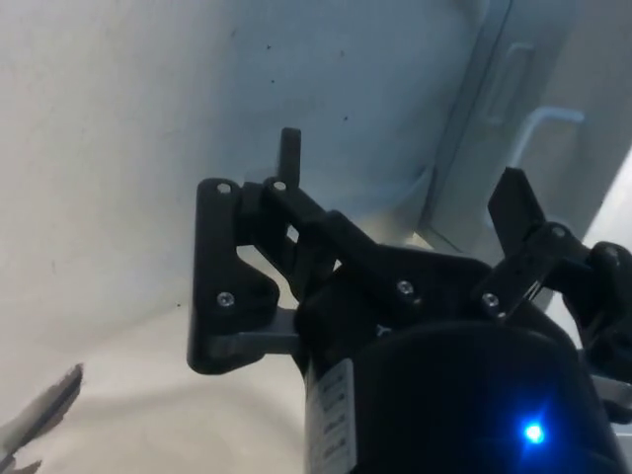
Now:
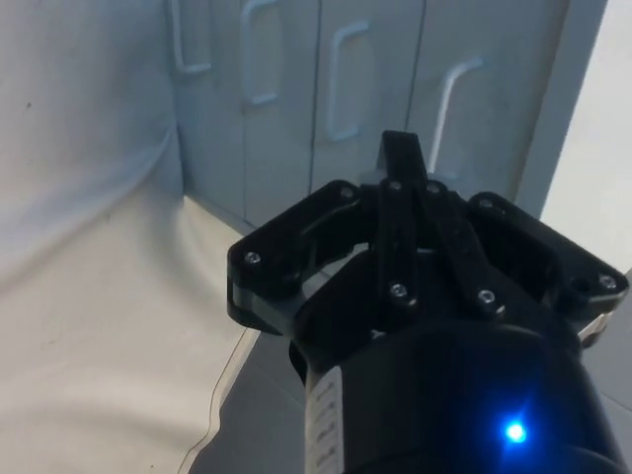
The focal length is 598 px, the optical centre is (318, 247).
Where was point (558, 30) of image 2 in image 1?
out of view
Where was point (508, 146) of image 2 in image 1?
out of view
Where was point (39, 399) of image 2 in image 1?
[236, 380]
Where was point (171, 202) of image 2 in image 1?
[401, 235]
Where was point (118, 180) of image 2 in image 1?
[374, 203]
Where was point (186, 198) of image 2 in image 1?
[412, 235]
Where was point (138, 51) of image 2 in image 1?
[434, 98]
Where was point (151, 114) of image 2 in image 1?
[419, 153]
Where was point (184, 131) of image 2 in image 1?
[436, 175]
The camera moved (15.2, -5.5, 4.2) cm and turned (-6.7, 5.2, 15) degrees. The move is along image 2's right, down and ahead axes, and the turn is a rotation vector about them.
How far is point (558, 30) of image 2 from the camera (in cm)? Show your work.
Same point in image 1: out of view, so can't triangulate
Depth by eye ≈ 26.2 cm
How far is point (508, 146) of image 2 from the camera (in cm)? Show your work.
Same point in image 1: out of view, so can't triangulate
Depth by eye ≈ 30.1 cm
